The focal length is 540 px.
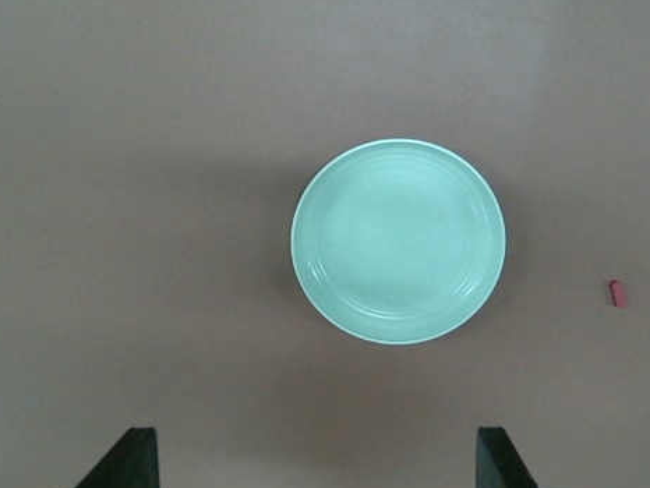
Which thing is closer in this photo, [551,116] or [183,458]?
[551,116]

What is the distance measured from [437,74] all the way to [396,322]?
23.8 cm

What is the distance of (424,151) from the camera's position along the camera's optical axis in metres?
0.479

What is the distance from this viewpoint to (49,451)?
0.627m

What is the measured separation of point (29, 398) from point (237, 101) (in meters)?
0.403

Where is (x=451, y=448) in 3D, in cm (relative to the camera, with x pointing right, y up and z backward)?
(13.7, -22.1, -58.1)

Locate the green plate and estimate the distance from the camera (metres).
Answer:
(401, 243), 0.516 metres

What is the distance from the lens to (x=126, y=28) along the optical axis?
0.491 m

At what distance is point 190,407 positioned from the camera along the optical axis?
0.595 meters

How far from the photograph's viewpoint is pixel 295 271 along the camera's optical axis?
0.540 metres

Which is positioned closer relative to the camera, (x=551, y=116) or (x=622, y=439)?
(x=551, y=116)

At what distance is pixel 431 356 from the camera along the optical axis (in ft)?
1.815

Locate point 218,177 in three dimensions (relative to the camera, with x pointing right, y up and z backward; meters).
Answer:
(-0.101, 0.063, -0.521)

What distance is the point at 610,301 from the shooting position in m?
0.519

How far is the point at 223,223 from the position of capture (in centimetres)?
53.4

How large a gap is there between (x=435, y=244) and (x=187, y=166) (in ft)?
0.815

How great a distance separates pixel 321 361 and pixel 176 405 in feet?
0.552

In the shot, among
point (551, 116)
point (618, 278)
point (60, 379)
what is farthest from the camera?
point (60, 379)
